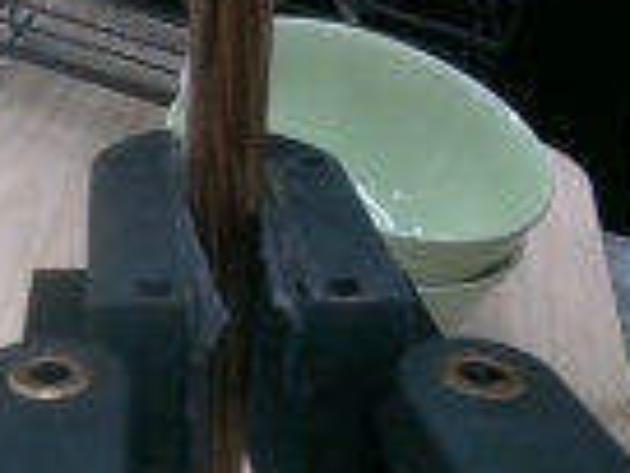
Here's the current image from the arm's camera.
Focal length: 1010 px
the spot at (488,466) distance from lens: 0.067 m
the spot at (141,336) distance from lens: 0.079 m
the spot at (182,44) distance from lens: 0.496 m
